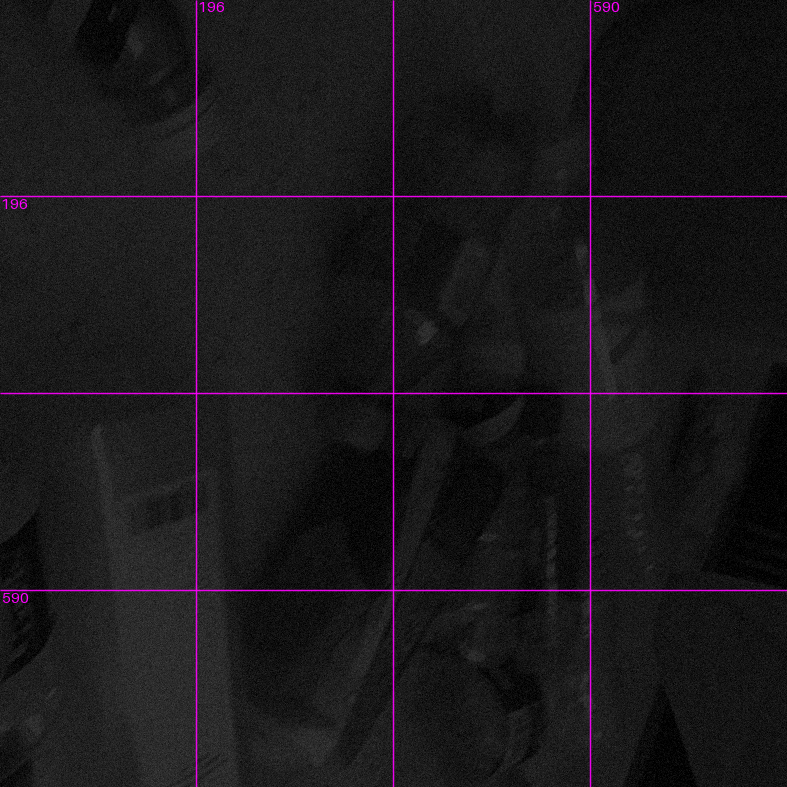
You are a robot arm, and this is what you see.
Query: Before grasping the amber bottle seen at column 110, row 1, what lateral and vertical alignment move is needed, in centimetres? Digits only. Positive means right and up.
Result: -6.2, 6.9
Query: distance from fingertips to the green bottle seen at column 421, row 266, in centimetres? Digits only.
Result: 20.3
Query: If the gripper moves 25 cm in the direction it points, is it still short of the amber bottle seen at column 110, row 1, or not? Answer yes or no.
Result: No.
